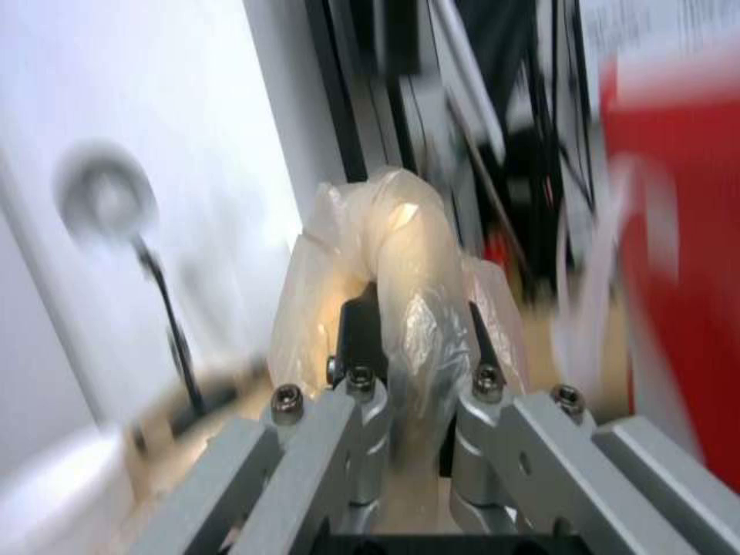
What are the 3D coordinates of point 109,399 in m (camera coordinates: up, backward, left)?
(-0.285, -1.168, 0.828)

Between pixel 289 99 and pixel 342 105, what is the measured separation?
0.394ft

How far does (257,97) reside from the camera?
76.2cm

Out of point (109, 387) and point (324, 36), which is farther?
point (109, 387)

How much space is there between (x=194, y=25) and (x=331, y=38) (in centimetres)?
28.2

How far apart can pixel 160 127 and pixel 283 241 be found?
35.0cm

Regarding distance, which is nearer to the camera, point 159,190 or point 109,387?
point 159,190

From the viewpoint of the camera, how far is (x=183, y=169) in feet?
2.825

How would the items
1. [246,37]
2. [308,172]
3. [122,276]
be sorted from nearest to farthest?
[246,37] → [308,172] → [122,276]

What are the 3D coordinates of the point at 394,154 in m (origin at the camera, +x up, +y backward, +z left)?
(0.283, -1.130, -0.068)

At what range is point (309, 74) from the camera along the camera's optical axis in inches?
35.42

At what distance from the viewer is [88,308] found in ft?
3.523

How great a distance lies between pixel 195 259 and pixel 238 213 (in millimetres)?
170

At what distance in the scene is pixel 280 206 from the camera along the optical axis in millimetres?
807

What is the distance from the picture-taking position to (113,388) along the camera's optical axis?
3.727ft

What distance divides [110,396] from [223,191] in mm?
707

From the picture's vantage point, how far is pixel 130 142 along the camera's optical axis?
85.4cm

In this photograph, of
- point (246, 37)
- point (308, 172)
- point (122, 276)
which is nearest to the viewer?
point (246, 37)

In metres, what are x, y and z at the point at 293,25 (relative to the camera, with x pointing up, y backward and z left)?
(0.442, -0.860, 0.182)

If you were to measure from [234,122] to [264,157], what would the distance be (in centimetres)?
8.6

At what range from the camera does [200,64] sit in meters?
0.781

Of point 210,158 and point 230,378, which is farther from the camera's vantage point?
point 230,378

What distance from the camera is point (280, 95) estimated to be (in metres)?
0.798
